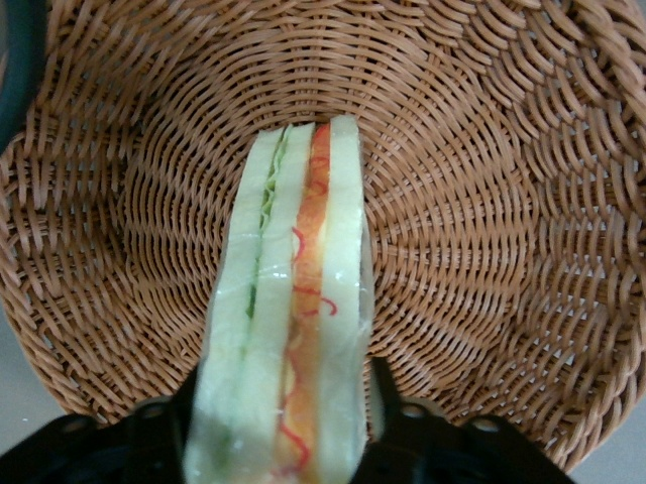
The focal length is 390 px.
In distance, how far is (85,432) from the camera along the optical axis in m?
0.103

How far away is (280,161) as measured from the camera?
164 mm

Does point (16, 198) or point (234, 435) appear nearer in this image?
point (234, 435)

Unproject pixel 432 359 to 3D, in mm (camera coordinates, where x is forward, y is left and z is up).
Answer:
(211, -58, -61)

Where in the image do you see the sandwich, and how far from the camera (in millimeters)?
(293, 301), 128 millimeters

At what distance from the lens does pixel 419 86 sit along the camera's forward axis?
17.7 cm

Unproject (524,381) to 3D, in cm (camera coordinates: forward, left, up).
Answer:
(18.7, -9.5, -6.5)

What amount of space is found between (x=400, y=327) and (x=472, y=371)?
0.048 m

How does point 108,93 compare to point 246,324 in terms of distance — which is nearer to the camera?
point 246,324

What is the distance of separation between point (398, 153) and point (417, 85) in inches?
1.23

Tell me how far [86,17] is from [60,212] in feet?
0.298

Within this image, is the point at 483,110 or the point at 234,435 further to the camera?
the point at 483,110

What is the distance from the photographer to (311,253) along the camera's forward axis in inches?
5.29

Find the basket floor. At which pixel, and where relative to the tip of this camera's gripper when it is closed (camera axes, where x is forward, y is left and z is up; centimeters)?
(485,252), offset (2.8, -9.0, 5.0)

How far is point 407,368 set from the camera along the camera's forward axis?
21.3cm

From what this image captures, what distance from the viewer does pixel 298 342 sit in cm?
12.2

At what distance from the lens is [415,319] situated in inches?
8.10

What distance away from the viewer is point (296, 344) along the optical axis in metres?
0.121

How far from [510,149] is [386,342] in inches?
4.48
